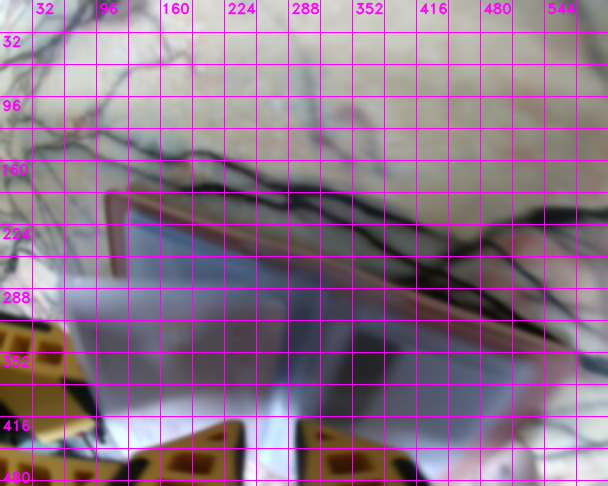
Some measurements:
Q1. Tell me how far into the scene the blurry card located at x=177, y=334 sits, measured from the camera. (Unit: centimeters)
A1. 7.6

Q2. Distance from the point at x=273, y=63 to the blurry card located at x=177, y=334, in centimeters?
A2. 7.1

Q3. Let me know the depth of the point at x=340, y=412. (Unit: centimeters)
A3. 8.9

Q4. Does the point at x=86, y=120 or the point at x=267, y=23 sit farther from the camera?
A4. point at x=86, y=120

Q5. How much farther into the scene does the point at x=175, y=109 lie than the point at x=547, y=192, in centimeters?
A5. 2.7

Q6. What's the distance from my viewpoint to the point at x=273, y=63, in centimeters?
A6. 7.0

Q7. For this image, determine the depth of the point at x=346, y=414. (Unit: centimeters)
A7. 8.9

